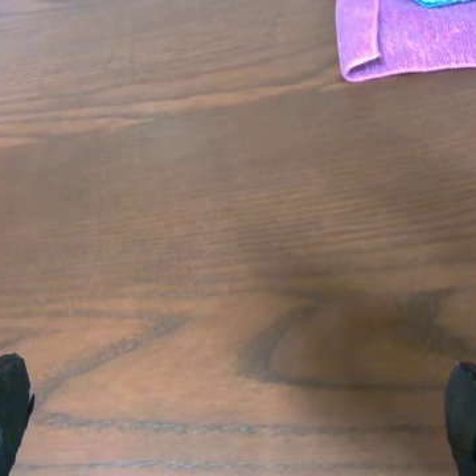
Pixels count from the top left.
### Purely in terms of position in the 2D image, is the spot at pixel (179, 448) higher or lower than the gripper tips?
Lower.

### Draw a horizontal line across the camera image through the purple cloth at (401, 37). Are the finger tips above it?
No.

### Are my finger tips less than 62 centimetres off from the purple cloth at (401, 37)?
Yes.

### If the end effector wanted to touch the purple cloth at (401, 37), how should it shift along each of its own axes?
Right by 13.5 centimetres, up by 7.4 centimetres, forward by 31.4 centimetres.

